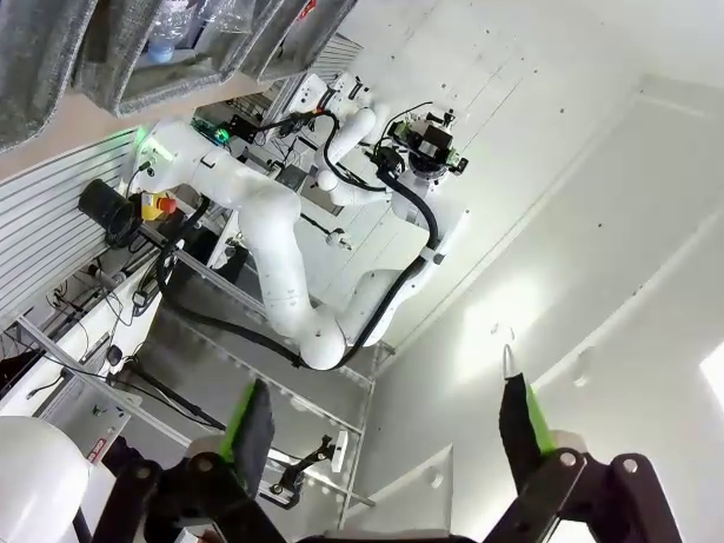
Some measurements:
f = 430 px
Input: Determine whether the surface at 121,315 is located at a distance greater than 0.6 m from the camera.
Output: yes
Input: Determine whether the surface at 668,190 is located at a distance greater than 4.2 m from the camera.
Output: no
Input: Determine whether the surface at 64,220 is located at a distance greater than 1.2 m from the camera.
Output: no
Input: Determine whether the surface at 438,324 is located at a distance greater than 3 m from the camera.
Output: yes
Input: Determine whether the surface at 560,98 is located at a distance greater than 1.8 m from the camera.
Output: yes
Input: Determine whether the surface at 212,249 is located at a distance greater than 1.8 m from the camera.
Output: yes
